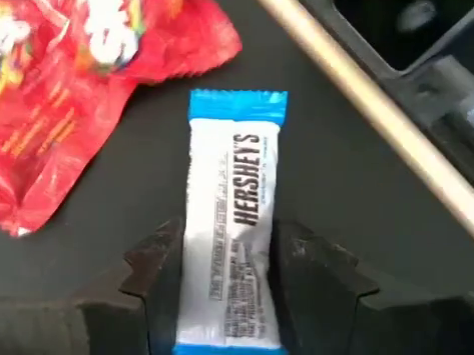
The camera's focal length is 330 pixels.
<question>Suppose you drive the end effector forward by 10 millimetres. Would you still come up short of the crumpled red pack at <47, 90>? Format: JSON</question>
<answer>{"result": true}</answer>
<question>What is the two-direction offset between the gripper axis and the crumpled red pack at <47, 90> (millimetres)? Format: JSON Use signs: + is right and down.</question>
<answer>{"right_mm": -67, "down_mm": -45}</answer>
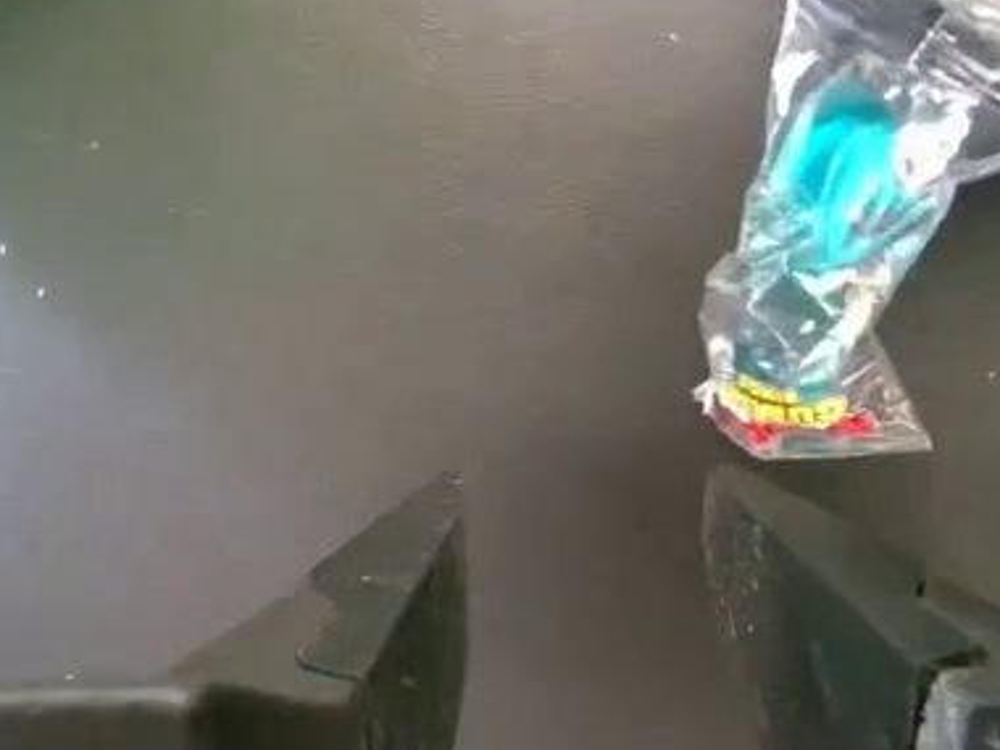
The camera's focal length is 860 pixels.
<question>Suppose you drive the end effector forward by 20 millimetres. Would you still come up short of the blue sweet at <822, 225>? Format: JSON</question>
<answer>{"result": false}</answer>
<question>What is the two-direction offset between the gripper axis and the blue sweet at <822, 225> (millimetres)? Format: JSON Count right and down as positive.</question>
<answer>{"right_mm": 27, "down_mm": -34}</answer>
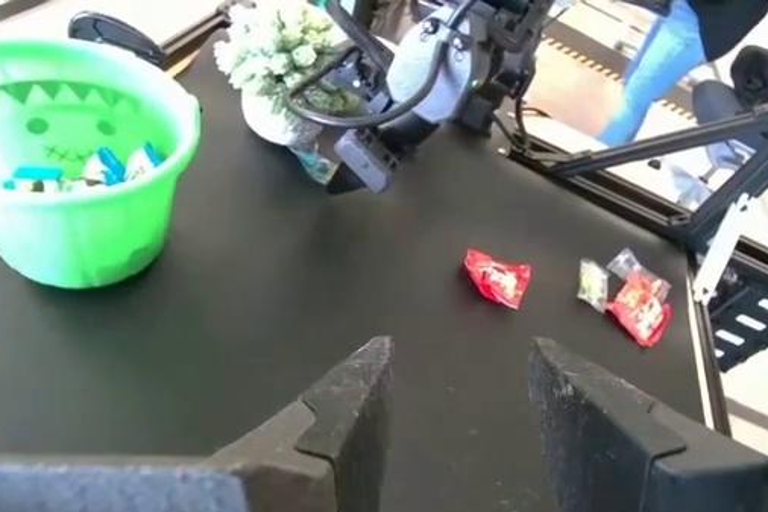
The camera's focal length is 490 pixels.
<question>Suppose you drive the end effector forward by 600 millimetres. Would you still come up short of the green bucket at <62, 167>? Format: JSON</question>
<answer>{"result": false}</answer>
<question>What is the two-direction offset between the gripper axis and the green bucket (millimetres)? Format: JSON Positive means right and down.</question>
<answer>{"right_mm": -309, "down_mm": -3}</answer>
